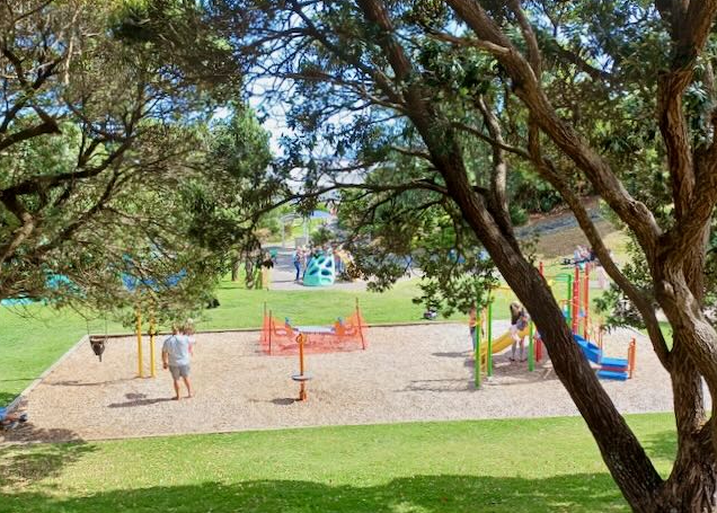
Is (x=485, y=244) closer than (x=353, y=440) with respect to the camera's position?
Yes

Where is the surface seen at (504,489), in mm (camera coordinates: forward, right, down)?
(9825, 1895, 3031)

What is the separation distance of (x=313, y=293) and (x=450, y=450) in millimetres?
20952

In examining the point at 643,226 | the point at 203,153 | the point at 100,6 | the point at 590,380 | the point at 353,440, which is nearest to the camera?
the point at 643,226

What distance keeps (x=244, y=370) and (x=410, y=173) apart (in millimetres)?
10866

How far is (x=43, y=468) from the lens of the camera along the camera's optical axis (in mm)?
11240

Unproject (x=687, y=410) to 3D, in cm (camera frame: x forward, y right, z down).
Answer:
(585, 252, 119)

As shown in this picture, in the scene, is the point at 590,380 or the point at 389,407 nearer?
the point at 590,380

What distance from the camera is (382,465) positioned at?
451 inches

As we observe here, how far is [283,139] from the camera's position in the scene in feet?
23.6

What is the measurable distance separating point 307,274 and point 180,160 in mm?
26387

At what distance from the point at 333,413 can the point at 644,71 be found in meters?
10.8

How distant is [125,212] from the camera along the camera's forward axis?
1043 centimetres

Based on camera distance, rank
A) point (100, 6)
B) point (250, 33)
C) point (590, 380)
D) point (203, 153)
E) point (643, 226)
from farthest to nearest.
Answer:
point (203, 153) → point (100, 6) → point (250, 33) → point (590, 380) → point (643, 226)

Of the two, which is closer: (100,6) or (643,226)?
(643,226)

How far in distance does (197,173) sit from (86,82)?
178cm

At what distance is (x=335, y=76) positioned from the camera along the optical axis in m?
6.88

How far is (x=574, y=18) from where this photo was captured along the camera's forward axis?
597cm

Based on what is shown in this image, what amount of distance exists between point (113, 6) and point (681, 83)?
6.34m

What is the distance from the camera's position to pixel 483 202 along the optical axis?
6.77 metres

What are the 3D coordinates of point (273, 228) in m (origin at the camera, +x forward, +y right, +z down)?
(33.73, -3.82, -1.26)

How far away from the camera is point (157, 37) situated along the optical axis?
727 centimetres

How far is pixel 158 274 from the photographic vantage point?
1040cm
